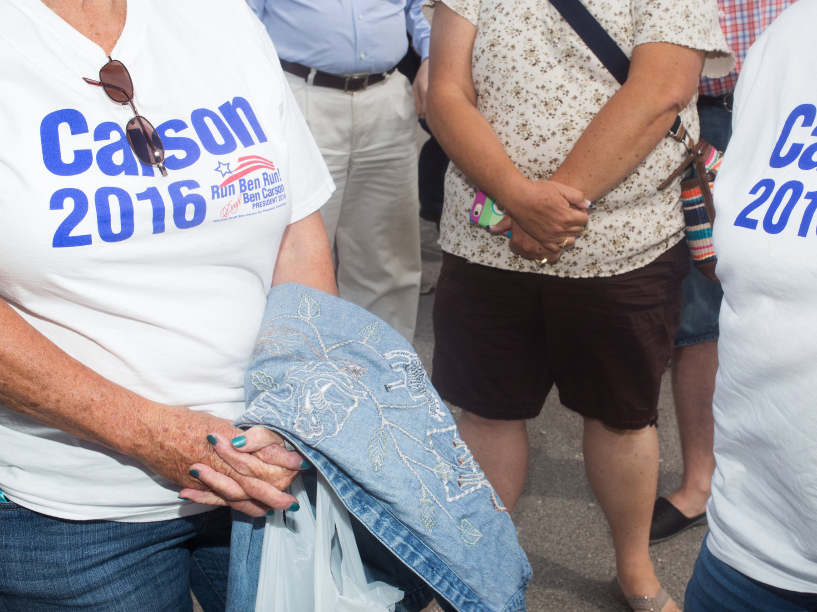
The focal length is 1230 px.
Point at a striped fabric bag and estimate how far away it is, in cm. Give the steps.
Location: (701, 207)
Endpoints: (701, 140), (701, 271)
Size in the image = 271 - 140 = 131 px
Actual size ~ 22.7 cm
Distance = focal length * actual size / size in the image = 1230 * 22.7 / 131 = 213.1 cm
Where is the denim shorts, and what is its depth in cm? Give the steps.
Location: (696, 283)
Endpoints: (696, 344), (716, 108)
Size in the image = sqrt((716 - 696)**2 + (344 - 108)**2) = 237 px
Actual size ~ 47.5 cm
Distance = focal length * actual size / size in the image = 1230 * 47.5 / 237 = 246.5 cm
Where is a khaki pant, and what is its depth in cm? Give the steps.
Location: (370, 192)
Endpoints: (354, 94), (408, 339)
Size in the image = sqrt((408 - 354)**2 + (339 - 94)**2) = 251 px
Actual size ~ 61.7 cm
Distance = focal length * actual size / size in the image = 1230 * 61.7 / 251 = 302.4 cm
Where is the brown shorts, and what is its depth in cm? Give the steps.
Location: (556, 340)
Endpoints: (435, 342), (674, 333)
Size in the image = sqrt((674 - 435)**2 + (342 - 333)**2) = 239 px
Actual size ~ 42.3 cm
Distance = focal length * actual size / size in the image = 1230 * 42.3 / 239 = 217.7 cm
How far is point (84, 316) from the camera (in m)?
1.525
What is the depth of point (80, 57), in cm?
152.3
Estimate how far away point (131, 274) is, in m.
1.533
